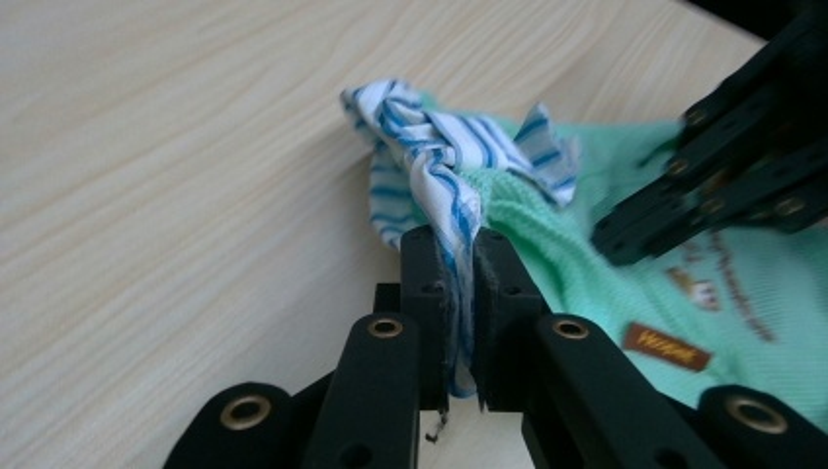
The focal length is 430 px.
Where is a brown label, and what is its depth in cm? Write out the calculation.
Location: (645, 341)
Opposite edges: (628, 335), (708, 361)
Apparent span = sqrt((708 - 628)**2 + (361 - 335)**2) = 84 px
Actual span ~ 3.4 cm
Distance from the camera = focal length * actual span / apparent span = 430 * 3.4 / 84 = 17.4 cm
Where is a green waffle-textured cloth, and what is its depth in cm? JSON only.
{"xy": [731, 294], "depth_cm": 18.9}
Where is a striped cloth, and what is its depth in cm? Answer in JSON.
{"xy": [438, 200], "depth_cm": 10.2}
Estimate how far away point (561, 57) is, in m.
0.28
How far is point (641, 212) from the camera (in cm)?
17.9
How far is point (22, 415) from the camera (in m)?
0.14
